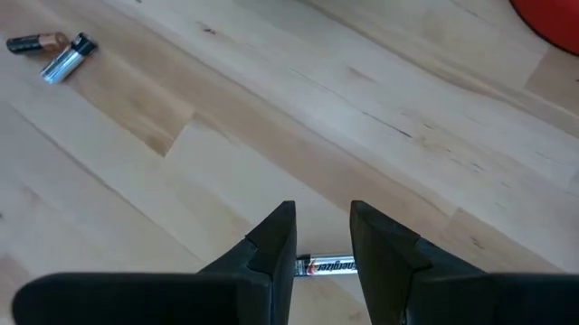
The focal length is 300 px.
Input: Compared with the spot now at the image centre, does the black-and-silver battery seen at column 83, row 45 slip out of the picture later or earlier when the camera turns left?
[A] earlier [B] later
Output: [B] later
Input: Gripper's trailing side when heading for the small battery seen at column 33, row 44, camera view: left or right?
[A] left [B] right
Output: [B] right
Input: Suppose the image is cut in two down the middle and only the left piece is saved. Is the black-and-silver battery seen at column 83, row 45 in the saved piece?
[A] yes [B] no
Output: [A] yes
